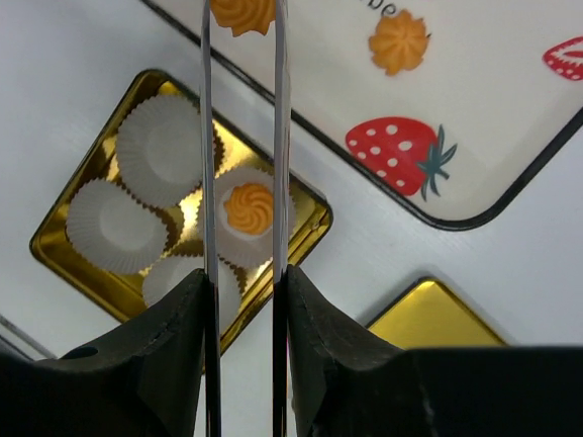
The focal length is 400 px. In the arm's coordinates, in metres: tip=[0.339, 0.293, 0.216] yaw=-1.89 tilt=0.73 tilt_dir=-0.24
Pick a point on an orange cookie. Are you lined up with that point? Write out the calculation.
Orange cookie: pixel (399, 40)
Where the gripper would land, going straight down: (271, 215)
Offset right in the image ≈ 0.096 m
Offset up in the image ≈ 0.130 m
Image right, in the arm's axes = (cos(yaw), sin(yaw)) = (cos(-1.89), sin(-1.89)) = (-0.314, -0.949)
Image up, in the arm's axes = (-sin(yaw), cos(yaw)) = (0.949, -0.314)
Move = offset right × image right + offset up × image up = 0.096 × (-0.314, -0.949) + 0.130 × (0.949, -0.314) = (0.093, -0.132) m
Goal = tip + move = (0.339, 0.293) + (0.093, -0.132) = (0.432, 0.161) m
Length of the move = √(0.093² + (-0.132)²) = 0.161 m
Lined up (within 0.02 m)? 0.161 ≥ 0.02, so no
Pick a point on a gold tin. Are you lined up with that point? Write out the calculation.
Gold tin: pixel (114, 291)
Where the gripper would land, going straight down: (271, 215)
Offset right in the image ≈ -0.128 m
Offset up in the image ≈ -0.061 m
Image right, in the arm's axes = (cos(yaw), sin(yaw)) = (cos(-1.89), sin(-1.89)) = (-0.314, -0.949)
Image up, in the arm's axes = (-sin(yaw), cos(yaw)) = (0.949, -0.314)
Move = offset right × image right + offset up × image up = -0.128 × (-0.314, -0.949) + (-0.061) × (0.949, -0.314) = (-0.018, 0.141) m
Goal = tip + move = (0.339, 0.293) + (-0.018, 0.141) = (0.321, 0.434) m
Length of the move = √((-0.018)² + 0.141²) = 0.142 m
Lined up (within 0.02 m)? 0.142 ≥ 0.02, so no
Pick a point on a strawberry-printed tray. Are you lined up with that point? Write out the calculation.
Strawberry-printed tray: pixel (440, 83)
Where the gripper would land, going straight down: (271, 215)
Offset right in the image ≈ 0.127 m
Offset up in the image ≈ 0.099 m
Image right, in the arm's axes = (cos(yaw), sin(yaw)) = (cos(-1.89), sin(-1.89)) = (-0.314, -0.949)
Image up, in the arm's axes = (-sin(yaw), cos(yaw)) = (0.949, -0.314)
Move = offset right × image right + offset up × image up = 0.127 × (-0.314, -0.949) + 0.099 × (0.949, -0.314) = (0.054, -0.152) m
Goal = tip + move = (0.339, 0.293) + (0.054, -0.152) = (0.393, 0.141) m
Length of the move = √(0.054² + (-0.152)²) = 0.161 m
Lined up (within 0.02 m)? 0.161 ≥ 0.02, so no
